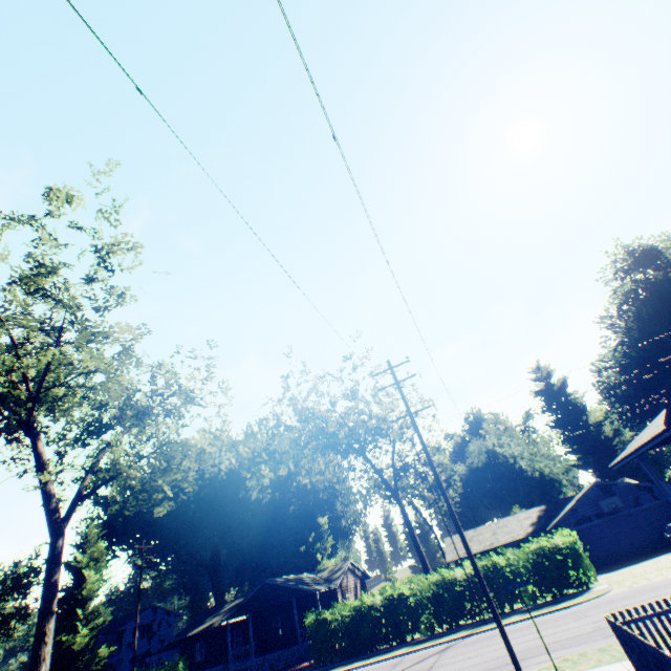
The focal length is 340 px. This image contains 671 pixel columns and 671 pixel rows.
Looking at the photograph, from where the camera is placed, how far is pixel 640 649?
291 inches

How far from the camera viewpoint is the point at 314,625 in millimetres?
25750

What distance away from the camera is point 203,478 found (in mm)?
57719

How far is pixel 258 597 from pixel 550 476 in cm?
4801

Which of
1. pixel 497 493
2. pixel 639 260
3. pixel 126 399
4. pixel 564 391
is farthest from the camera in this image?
pixel 497 493

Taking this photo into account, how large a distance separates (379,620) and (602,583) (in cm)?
1470

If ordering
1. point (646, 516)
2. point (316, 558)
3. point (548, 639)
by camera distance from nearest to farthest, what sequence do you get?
point (548, 639), point (646, 516), point (316, 558)

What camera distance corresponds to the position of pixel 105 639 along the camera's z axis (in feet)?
167

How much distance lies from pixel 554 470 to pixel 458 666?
168 feet

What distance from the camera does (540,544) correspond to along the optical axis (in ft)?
76.5

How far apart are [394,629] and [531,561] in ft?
34.0

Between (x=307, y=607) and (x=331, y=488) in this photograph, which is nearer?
(x=307, y=607)

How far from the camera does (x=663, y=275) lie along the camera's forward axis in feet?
152

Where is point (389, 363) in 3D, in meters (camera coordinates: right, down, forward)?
(2.75, 1.42, 17.11)

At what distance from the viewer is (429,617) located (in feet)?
77.8

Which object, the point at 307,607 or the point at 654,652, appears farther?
the point at 307,607

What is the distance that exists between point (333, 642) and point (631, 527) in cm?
2615

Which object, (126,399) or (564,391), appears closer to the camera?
(126,399)

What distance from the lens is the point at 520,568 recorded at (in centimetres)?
2327

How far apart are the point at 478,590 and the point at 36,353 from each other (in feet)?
92.5

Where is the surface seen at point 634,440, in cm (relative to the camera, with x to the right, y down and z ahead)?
(861, 303, 965)

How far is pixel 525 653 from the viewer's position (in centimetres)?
1302

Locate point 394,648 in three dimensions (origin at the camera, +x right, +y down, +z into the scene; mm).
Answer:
(3791, 20026, 21469)
